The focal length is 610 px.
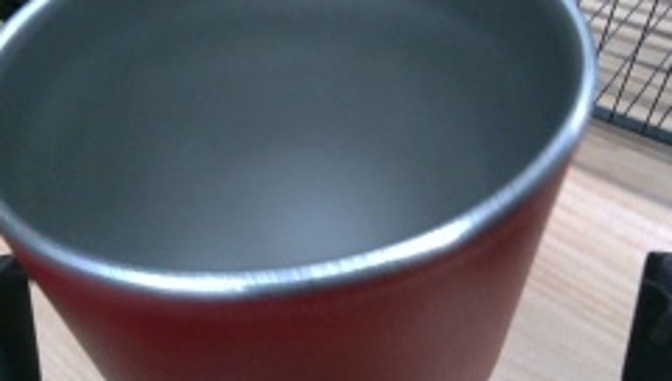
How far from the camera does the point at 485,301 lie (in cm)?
8.5

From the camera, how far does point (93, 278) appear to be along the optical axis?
66 millimetres

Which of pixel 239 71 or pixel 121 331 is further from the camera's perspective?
pixel 239 71

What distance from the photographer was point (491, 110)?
12.3 centimetres

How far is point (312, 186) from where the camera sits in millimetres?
151

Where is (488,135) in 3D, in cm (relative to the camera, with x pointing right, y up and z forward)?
(3.0, 1.1, 12.4)

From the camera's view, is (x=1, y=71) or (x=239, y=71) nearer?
(x=1, y=71)

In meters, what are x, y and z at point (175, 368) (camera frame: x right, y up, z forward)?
(-0.021, -0.024, 0.078)

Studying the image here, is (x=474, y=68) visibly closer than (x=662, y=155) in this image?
Yes

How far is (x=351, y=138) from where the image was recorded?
0.15 m

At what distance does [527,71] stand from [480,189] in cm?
2.7

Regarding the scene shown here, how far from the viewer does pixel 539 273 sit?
0.22 m

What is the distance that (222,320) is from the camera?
0.226 ft

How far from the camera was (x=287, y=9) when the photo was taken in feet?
0.45

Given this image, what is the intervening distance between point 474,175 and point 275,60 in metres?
0.05

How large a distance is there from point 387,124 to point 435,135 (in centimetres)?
1.2

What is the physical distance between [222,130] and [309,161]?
0.073 feet

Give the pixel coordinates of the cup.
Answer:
[289,264]
